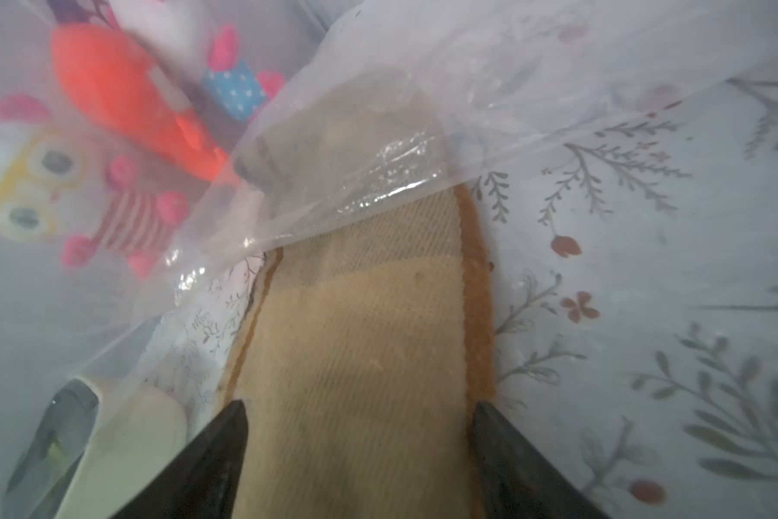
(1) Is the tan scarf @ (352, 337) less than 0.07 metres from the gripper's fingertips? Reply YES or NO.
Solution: YES
